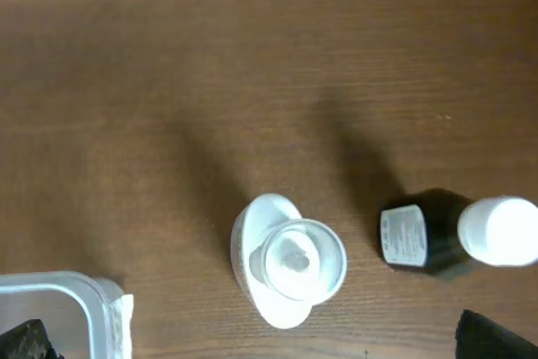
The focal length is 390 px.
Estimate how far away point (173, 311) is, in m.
0.264
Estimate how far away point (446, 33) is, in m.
0.305
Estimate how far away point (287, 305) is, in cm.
16.7
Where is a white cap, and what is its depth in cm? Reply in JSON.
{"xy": [502, 223], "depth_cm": 17.1}
